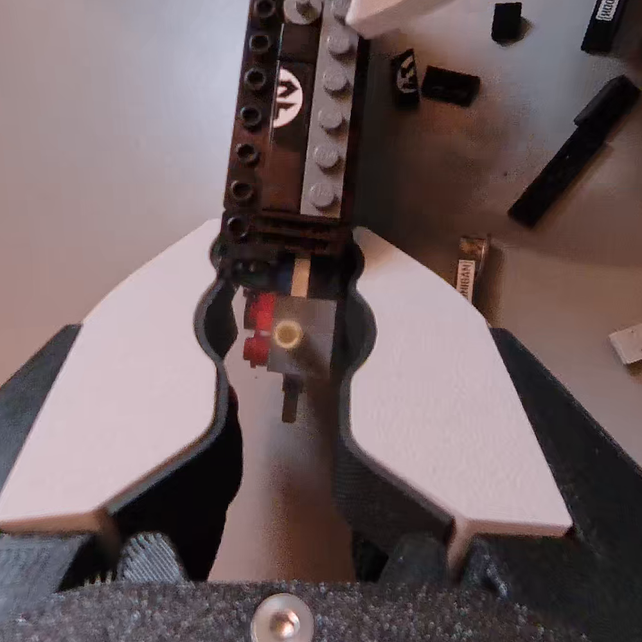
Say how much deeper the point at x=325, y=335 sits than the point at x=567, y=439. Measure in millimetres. About 28mm.
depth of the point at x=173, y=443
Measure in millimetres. About 72mm.
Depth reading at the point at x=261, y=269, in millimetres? About 105mm.
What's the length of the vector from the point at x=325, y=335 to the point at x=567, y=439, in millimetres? About 46mm.
